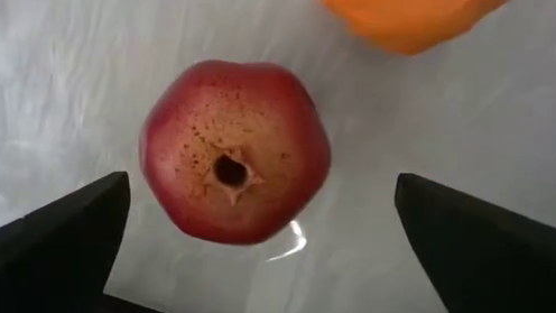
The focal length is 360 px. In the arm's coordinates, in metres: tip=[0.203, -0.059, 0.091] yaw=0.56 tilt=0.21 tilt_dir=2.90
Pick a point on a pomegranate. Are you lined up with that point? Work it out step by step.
Pomegranate: at (234, 150)
Where the gripper would land: (267, 176)
Error right in the image ≈ -0.010 m
Error up in the image ≈ 0.008 m
Image right, in the arm's axes = (cos(yaw), sin(yaw)) = (cos(0.56), sin(0.56)) = (0.847, 0.531)
Image up, in the arm's axes = (-sin(yaw), cos(yaw)) = (-0.531, 0.847)
Move = error right × image right + error up × image up = -0.010 × (0.847, 0.531) + 0.008 × (-0.531, 0.847) = (-0.013, 0.001) m
Target = tip + move = (0.203, -0.059) + (-0.013, 0.001) = (0.190, -0.058) m
Distance to move = √((-0.013)² + 0.001²) = 0.013 m
Lined up (within 0.02 m)? 0.013 < 0.02, so yes
